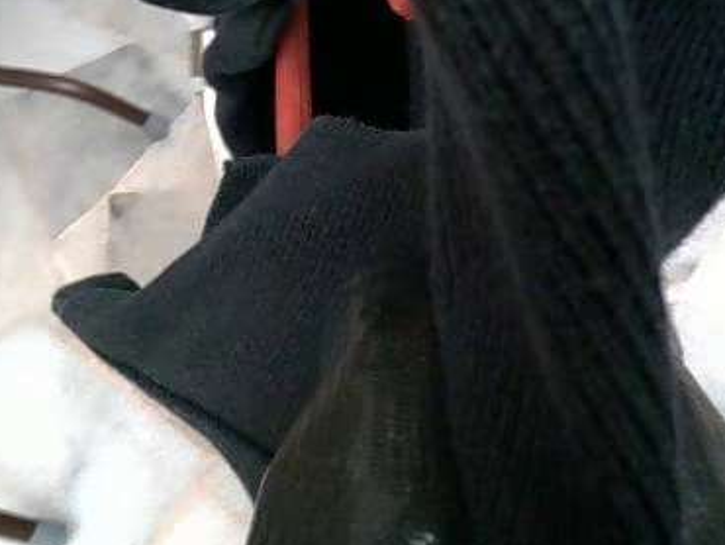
Query: What's the depth to the spot at column 359, row 204? Reply in plain English.
Result: About 10.5 centimeters from the camera.
Query: Which is more close to camera, the spot at column 267, row 46 or the spot at column 110, row 253? Reply in plain English.
Result: The spot at column 267, row 46 is closest.
Query: Depth reading at the spot at column 692, row 46? Reply in plain English.
Result: The spot at column 692, row 46 sits about 6.1 centimeters away.
